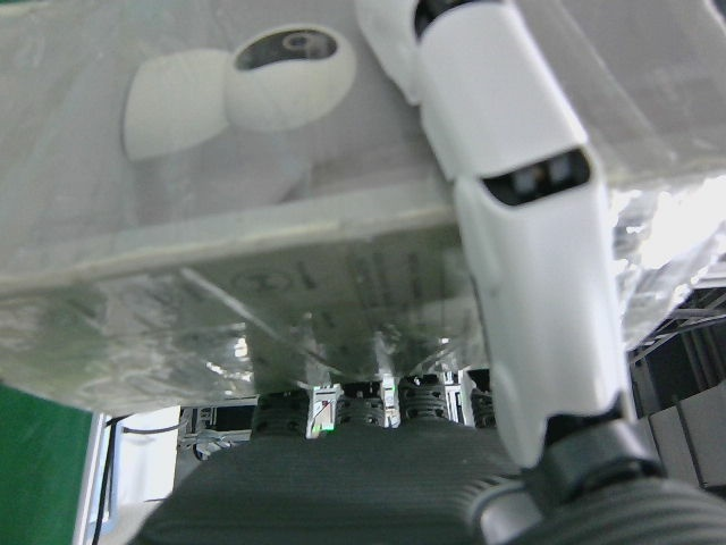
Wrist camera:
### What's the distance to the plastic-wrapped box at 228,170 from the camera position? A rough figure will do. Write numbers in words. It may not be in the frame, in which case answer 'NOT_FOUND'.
Four inches

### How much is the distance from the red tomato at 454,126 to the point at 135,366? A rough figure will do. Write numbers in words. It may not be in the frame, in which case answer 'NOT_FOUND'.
NOT_FOUND

